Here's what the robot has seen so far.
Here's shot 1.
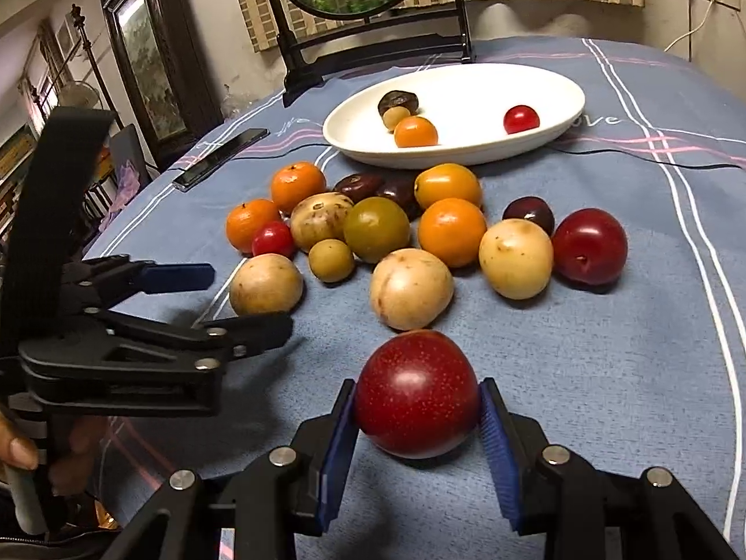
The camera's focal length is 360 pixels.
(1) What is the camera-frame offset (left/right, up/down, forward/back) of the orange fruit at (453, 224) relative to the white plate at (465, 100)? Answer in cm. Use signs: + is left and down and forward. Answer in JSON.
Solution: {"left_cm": 3.5, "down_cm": 18.7, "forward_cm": -18.1}
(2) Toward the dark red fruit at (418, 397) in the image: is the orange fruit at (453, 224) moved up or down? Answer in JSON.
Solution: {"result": "down"}
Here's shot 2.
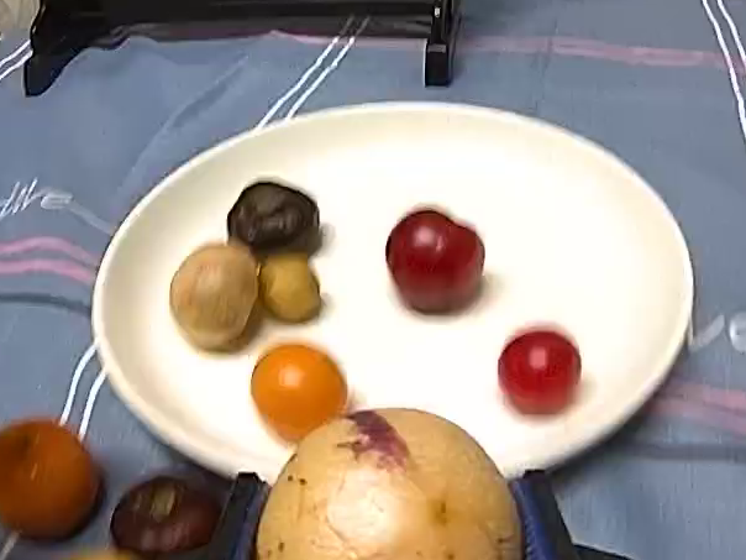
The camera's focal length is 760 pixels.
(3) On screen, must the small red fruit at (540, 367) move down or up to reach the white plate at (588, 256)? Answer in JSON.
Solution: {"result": "up"}
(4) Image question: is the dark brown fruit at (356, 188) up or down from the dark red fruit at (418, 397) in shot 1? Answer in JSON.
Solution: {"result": "up"}
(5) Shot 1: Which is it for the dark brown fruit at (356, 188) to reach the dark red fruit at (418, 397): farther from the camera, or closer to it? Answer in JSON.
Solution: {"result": "closer"}
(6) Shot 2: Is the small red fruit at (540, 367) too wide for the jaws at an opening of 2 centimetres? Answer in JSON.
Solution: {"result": true}
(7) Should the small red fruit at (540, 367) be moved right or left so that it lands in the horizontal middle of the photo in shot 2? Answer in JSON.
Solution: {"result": "left"}
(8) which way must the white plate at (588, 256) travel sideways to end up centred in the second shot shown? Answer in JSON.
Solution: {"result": "left"}
